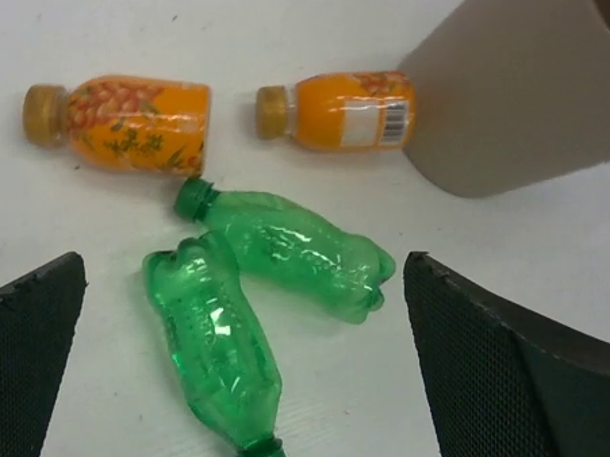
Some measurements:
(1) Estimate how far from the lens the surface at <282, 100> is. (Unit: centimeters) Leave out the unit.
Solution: 39.5
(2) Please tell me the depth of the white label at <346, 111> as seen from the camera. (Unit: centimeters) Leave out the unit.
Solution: 39.3
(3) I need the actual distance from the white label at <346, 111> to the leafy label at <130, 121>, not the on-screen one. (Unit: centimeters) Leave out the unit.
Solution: 16.1
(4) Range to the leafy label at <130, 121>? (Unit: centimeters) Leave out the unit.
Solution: 31.4
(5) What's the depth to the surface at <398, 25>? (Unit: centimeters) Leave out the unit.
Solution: 52.3
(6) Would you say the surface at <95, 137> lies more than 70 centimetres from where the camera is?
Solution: No.
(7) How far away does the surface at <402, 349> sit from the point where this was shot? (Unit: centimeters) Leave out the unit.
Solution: 43.4
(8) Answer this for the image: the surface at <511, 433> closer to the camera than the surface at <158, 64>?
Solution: Yes.
